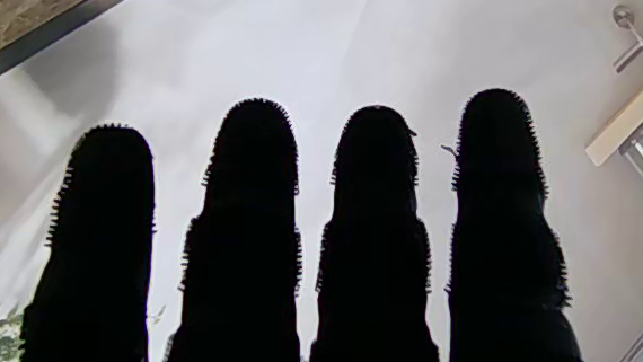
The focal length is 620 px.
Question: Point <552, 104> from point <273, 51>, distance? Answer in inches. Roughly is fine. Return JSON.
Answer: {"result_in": 13}

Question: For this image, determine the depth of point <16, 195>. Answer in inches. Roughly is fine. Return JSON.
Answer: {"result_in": 21}

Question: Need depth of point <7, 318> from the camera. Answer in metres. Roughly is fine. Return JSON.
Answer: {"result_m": 0.54}

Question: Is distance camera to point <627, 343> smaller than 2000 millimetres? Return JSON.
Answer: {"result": true}

